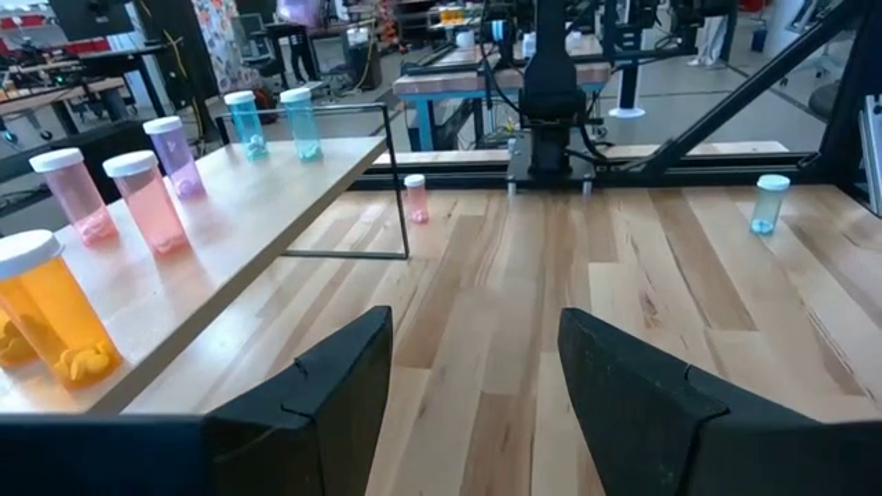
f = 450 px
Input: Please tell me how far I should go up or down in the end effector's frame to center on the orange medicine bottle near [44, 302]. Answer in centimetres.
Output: down by 2.2 centimeters
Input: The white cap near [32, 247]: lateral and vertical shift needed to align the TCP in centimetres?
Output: left by 16.4 centimeters / up by 0.0 centimeters
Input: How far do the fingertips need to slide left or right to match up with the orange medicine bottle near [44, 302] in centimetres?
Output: left by 16.5 centimeters
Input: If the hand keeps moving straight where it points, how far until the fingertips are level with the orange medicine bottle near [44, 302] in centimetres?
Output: 5.7 centimeters
